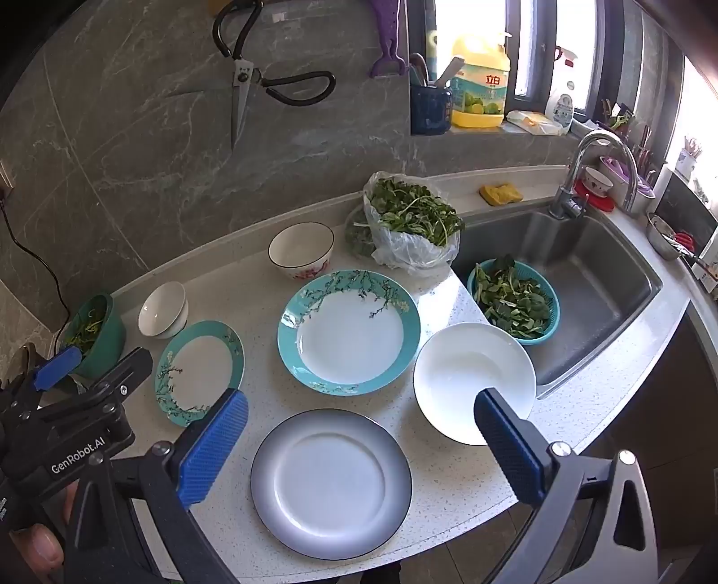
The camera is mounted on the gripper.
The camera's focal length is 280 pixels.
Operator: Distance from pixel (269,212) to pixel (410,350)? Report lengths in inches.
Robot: 14.3 inches
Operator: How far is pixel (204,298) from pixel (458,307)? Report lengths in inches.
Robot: 18.1 inches
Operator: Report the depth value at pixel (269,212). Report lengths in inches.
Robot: 19.1 inches
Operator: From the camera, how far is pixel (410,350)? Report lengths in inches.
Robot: 14.3 inches
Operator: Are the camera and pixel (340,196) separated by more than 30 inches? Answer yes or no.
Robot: no
